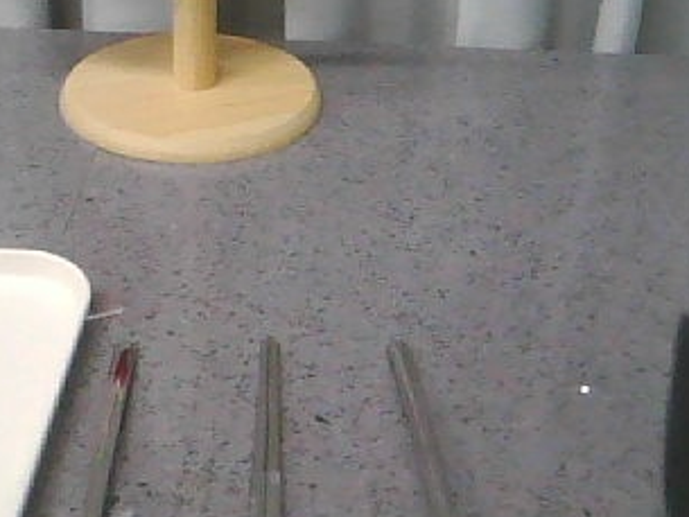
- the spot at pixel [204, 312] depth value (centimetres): 48
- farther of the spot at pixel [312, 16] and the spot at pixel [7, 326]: spot at pixel [312, 16]
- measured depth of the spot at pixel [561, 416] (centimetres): 44
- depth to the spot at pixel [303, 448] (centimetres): 42
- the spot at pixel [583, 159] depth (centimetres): 61
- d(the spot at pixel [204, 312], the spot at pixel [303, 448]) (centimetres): 9
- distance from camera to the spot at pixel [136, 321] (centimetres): 47
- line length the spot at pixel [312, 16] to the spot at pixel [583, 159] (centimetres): 21
